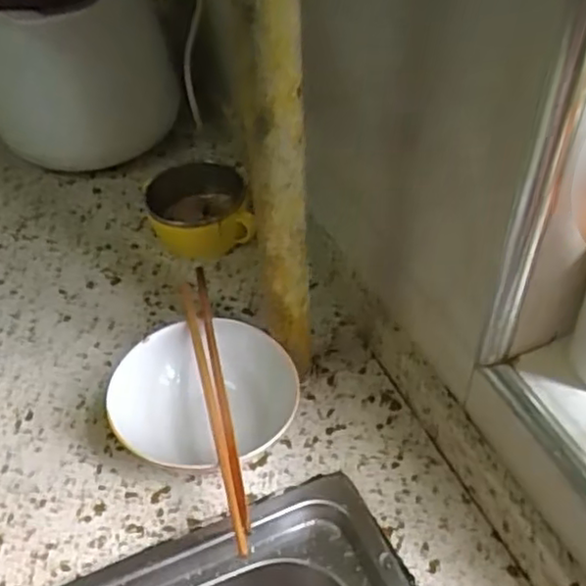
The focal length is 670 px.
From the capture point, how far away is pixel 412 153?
72.6 centimetres

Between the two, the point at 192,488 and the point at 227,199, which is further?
the point at 227,199

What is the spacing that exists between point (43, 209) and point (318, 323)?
33.9cm

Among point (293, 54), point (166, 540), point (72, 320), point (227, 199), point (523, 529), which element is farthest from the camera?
point (227, 199)

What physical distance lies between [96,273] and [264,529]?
1.030 feet

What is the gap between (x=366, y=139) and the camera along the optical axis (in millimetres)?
703

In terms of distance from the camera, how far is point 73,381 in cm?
56.0

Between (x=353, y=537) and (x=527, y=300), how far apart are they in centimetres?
19.8

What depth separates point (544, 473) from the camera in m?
0.397

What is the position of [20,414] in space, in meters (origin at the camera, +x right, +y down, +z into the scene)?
(-0.223, 0.099, 0.539)

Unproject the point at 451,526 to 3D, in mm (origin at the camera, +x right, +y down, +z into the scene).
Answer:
(111, 163, 455)

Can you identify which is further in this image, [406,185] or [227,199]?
[406,185]

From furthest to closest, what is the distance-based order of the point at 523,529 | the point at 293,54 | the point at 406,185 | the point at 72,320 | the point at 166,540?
the point at 406,185
the point at 72,320
the point at 166,540
the point at 523,529
the point at 293,54

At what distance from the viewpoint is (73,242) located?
683 millimetres

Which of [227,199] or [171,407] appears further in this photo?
[227,199]

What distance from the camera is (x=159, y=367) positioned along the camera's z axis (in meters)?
0.496

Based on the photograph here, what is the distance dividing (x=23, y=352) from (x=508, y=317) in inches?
16.23

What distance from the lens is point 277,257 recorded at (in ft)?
1.410

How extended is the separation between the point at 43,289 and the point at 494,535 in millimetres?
452

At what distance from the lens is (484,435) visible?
44.9cm

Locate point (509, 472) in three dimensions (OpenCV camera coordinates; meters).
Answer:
(0.142, 0.118, 0.431)

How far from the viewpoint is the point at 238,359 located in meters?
0.515
